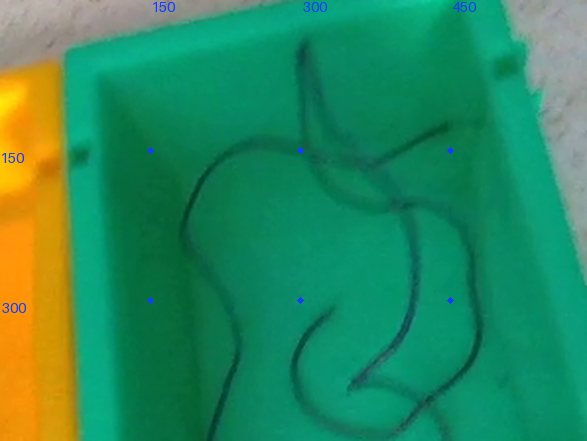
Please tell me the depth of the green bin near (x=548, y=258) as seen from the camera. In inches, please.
7 inches
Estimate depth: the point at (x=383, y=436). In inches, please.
9 inches
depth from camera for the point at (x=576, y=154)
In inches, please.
10 inches
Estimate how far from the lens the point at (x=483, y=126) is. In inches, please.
8 inches
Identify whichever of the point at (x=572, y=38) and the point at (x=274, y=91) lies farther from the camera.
The point at (x=572, y=38)
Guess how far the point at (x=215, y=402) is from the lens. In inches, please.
10 inches
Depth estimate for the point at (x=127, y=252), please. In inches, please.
8 inches
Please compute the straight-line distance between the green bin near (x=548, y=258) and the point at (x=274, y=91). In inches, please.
4 inches
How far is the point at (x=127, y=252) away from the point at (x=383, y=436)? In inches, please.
4 inches
